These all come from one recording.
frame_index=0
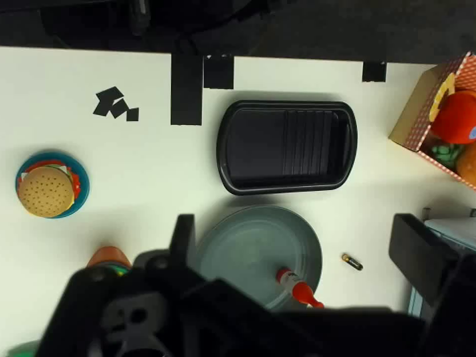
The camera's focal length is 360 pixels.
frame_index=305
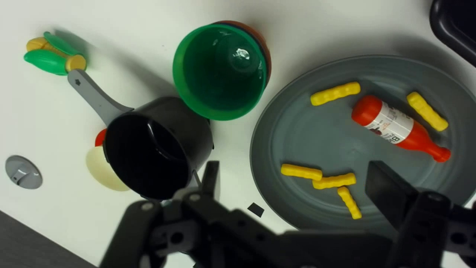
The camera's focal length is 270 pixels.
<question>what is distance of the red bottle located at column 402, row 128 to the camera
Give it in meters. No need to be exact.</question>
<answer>0.28</answer>
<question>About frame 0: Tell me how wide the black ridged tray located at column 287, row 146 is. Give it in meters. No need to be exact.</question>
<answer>0.15</answer>
